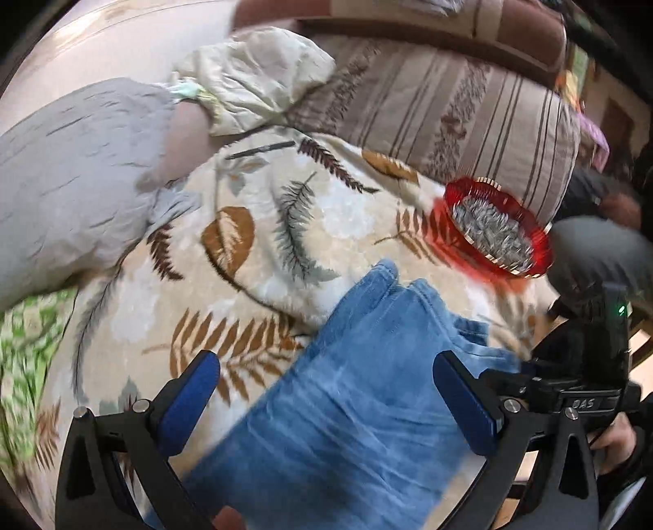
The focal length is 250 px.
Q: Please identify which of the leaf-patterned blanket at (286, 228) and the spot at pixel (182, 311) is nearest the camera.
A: the spot at pixel (182, 311)
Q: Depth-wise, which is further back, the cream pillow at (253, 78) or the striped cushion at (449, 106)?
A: the cream pillow
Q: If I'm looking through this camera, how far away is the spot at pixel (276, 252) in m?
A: 0.298 meters
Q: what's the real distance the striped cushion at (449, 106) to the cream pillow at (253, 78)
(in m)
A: 0.452 meters
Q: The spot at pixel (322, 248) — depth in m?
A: 0.277 meters
